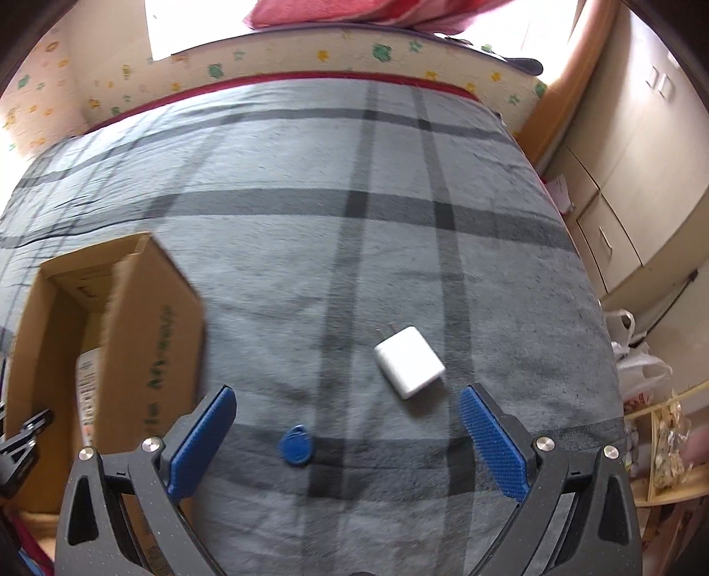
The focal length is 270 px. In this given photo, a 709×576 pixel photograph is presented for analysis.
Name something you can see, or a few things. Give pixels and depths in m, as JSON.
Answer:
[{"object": "box", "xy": [146, 337], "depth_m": 0.150}, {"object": "white charger", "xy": [409, 362], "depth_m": 0.220}]

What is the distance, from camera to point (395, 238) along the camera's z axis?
0.31 meters

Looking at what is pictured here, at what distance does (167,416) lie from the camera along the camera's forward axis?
162mm

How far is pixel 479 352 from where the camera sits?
9.56 inches

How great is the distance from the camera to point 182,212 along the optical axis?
326 mm

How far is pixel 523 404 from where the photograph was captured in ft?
0.71

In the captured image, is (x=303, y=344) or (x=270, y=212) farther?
(x=270, y=212)

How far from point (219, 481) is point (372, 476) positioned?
0.13 metres

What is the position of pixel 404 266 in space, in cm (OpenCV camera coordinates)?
(5.9, -4.5, 29.0)

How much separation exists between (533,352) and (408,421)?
0.511 ft

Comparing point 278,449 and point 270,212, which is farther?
point 270,212

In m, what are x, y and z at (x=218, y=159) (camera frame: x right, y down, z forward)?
(-0.232, -0.261, 0.390)

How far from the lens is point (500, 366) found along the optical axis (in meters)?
0.23

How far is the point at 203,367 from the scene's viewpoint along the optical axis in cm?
22.6

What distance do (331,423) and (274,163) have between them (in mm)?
382

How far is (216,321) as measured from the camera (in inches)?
9.79

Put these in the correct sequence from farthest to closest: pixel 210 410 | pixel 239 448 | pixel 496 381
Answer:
1. pixel 496 381
2. pixel 239 448
3. pixel 210 410

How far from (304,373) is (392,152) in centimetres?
37.9
